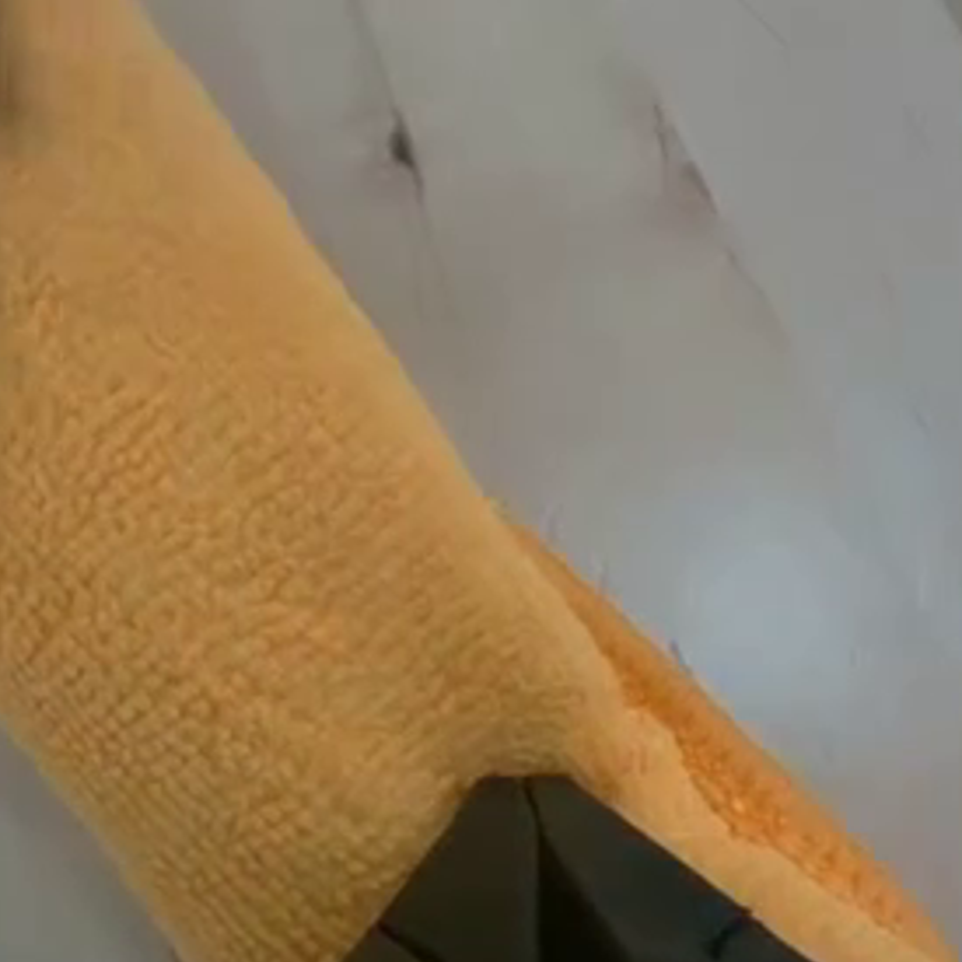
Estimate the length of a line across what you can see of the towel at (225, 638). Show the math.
Real size ≈ 4.8 cm
Opposite edges: (58, 784), (450, 445)
Size in pixels = sqrt((450 - 58)^2 + (784 - 445)^2) = 518 px
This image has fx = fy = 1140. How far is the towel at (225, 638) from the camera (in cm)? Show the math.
Depth = focal length * real size / size in pixels = 1140 * 4.8 / 518 = 10.6 cm
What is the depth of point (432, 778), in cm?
10.0
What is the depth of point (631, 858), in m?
0.086
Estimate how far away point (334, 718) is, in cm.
10.0
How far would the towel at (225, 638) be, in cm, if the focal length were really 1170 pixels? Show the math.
Depth = focal length * real size / size in pixels = 1170 * 4.8 / 518 = 10.8 cm
